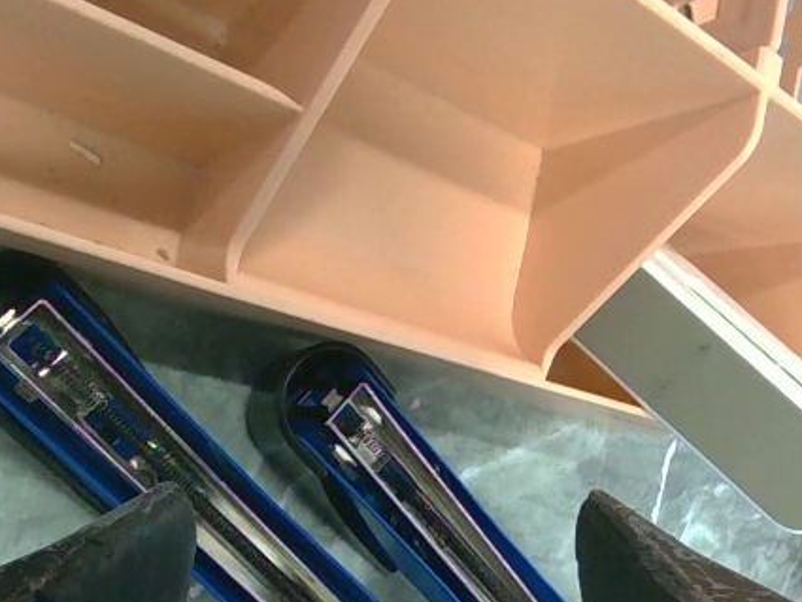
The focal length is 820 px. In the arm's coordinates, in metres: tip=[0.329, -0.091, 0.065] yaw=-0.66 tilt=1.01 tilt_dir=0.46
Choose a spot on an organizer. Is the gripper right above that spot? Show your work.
Organizer: pixel (380, 148)
Spot straight below the gripper: (252, 474)
Error right in the picture ≈ 0.017 m
Error up in the picture ≈ 0.075 m
Picture right, in the arm's axes = (cos(yaw), sin(yaw)) = (cos(-0.66), sin(-0.66)) = (0.790, -0.613)
Picture up, in the arm's axes = (-sin(yaw), cos(yaw)) = (0.613, 0.790)
Move = error right * picture right + error up * picture up = 0.017 * (0.790, -0.613) + 0.075 * (0.613, 0.790) = (0.059, 0.049) m
Goal = tip + move = (0.329, -0.091) + (0.059, 0.049) = (0.388, -0.042) m
Length of the move = sqrt(0.059^2 + 0.049^2) = 0.077 m
Lined up (within 0.02 m)? 0.077 >= 0.02, so no
